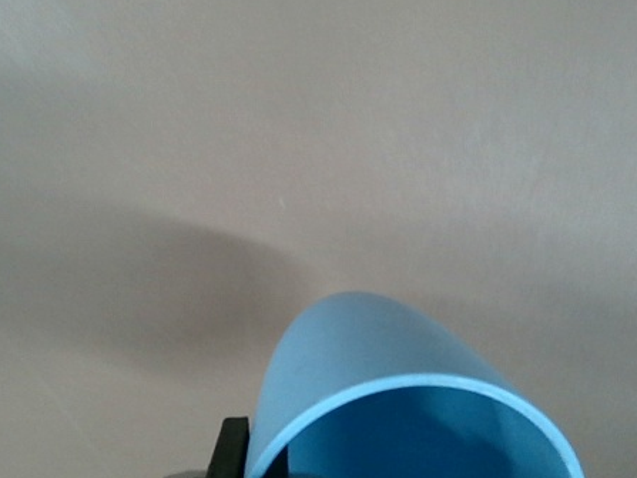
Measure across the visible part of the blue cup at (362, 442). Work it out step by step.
Actual span ≈ 6.9 cm
Opposite edges: (249, 445), (565, 439)
Span in the image = √((565 - 249)² + (445 - 439)²) = 316 px
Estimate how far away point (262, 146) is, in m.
0.269
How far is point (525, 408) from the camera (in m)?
0.112
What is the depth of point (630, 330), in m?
0.301
